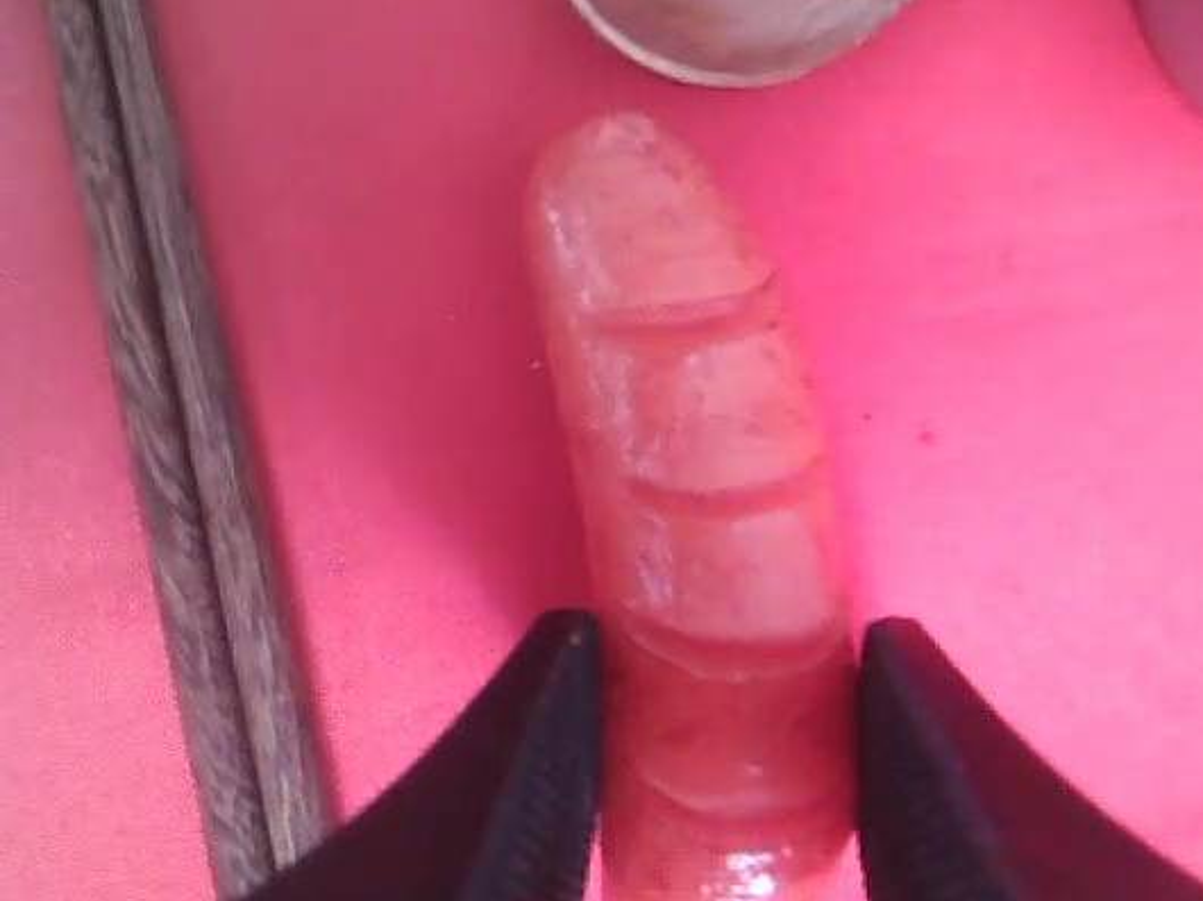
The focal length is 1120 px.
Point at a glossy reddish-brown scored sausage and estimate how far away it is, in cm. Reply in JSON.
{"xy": [684, 396], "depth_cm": 11.0}
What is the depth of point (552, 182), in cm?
11.7
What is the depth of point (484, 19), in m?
0.147
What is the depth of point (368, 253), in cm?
14.2
